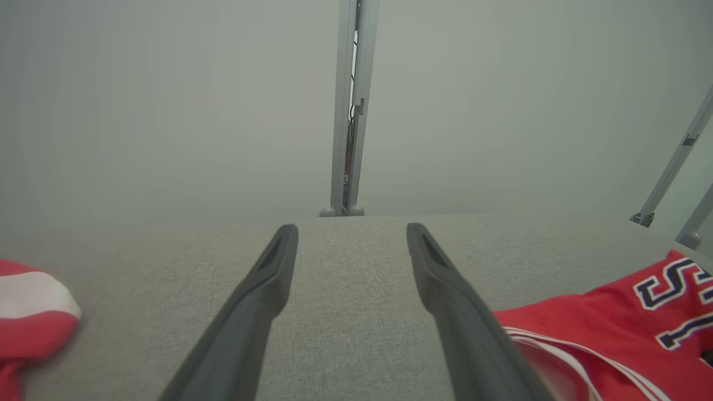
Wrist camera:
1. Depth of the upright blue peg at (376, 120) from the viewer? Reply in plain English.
This image doesn't seem to have an upright blue peg in it.
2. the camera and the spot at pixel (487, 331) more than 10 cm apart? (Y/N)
N
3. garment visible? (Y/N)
Y
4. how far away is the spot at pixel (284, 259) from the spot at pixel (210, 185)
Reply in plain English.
Just about 60.7 cm.
